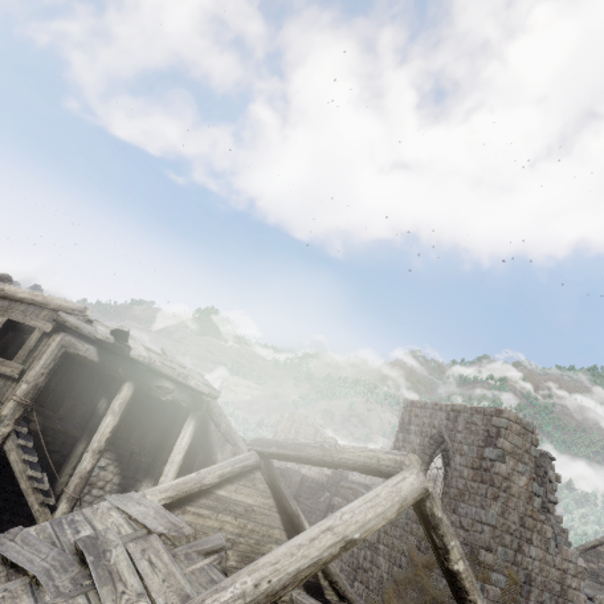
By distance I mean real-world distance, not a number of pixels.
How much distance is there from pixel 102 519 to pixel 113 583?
7.78ft

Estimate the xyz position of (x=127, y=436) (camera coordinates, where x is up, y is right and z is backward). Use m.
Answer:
(-4.36, -5.67, -14.89)

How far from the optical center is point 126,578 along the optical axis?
556 cm

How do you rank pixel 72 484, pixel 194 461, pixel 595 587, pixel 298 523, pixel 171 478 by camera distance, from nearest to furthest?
pixel 298 523, pixel 72 484, pixel 171 478, pixel 194 461, pixel 595 587

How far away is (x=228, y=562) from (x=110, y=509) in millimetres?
3149

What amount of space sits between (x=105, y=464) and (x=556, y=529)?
18139mm

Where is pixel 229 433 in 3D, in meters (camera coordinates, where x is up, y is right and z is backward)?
(-4.84, -2.61, -16.60)

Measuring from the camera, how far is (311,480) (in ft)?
137

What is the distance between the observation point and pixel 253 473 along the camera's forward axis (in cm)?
1037

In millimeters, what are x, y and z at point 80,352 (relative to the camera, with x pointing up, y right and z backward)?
(-1346, -6066, -12312)

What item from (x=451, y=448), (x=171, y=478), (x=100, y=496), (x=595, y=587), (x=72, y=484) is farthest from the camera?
(x=595, y=587)

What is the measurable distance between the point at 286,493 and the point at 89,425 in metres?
7.25

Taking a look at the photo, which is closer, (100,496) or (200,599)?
(200,599)

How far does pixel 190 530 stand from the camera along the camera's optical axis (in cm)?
662

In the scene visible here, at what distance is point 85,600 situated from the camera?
215 inches

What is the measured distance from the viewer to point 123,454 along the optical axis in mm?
14729

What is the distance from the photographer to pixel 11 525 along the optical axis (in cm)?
1309

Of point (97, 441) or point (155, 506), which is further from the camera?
point (97, 441)

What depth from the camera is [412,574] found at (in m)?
16.8

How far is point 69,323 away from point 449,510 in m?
14.7

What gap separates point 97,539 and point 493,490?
13.7 m

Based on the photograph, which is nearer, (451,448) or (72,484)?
(72,484)

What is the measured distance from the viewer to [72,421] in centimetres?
1410
